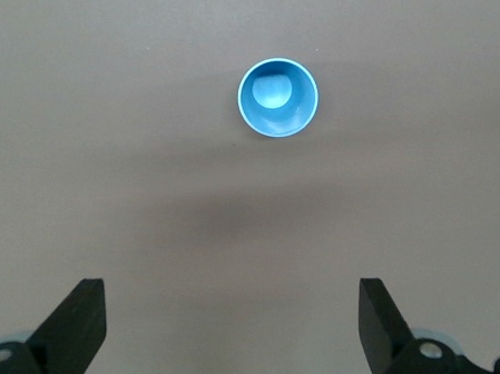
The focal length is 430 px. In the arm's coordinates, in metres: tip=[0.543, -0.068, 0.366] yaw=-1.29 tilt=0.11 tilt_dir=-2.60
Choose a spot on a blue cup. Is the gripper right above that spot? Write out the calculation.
Blue cup: pixel (277, 95)
Where the gripper would land: (243, 117)
Offset right in the image: about 0.042 m
Offset up in the image: about 0.027 m
Image right, in the arm's axes = (cos(yaw), sin(yaw)) = (cos(-1.29), sin(-1.29)) = (0.277, -0.961)
Image up, in the arm's axes = (-sin(yaw), cos(yaw)) = (0.961, 0.277)
Move = offset right * image right + offset up * image up = 0.042 * (0.277, -0.961) + 0.027 * (0.961, 0.277) = (0.038, -0.033) m
Goal = tip + move = (0.543, -0.068) + (0.038, -0.033) = (0.581, -0.101) m
Distance to move = sqrt(0.038^2 + (-0.033)^2) = 0.050 m
Lined up (within 0.02 m)? 0.050 >= 0.02, so no
